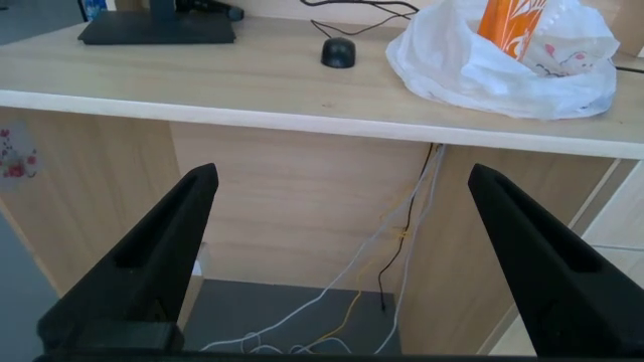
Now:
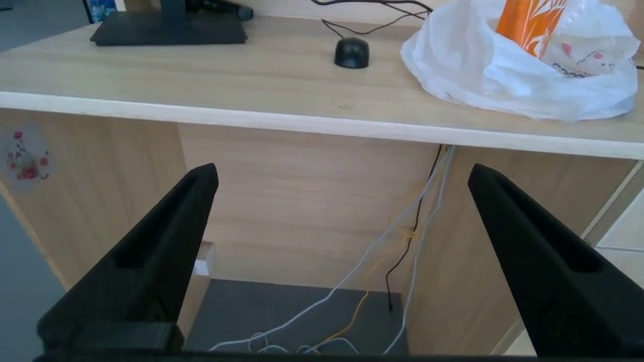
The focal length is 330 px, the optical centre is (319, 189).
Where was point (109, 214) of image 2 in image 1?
[99, 213]
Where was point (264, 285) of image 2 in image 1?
[257, 285]
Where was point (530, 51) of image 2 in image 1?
[509, 51]
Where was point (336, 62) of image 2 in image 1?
[323, 62]
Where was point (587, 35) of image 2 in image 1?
[569, 37]
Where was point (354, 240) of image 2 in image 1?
[347, 240]
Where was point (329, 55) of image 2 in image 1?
[316, 55]
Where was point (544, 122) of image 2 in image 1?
[524, 120]
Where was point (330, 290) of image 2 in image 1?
[322, 290]
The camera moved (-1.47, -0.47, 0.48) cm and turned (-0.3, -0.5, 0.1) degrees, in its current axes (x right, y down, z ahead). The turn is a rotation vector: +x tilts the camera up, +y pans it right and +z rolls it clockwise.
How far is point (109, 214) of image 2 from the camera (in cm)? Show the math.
Same point in image 1: (99, 213)
Lens distortion: small
Without the rotation = (99, 213) rotated by (0.3, 0.5, -0.1) degrees = (103, 212)
Shift in x = 103 - 109 = -6 px, too small to triangulate
Depth by eye: about 63.0 cm
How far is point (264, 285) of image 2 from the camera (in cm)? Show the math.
Same point in image 1: (257, 285)
Lens distortion: small
Without the rotation = (257, 285) rotated by (0.3, 0.5, -0.1) degrees = (260, 283)
Shift in x = 260 - 264 = -4 px, too small to triangulate
Depth by eye: about 119.5 cm
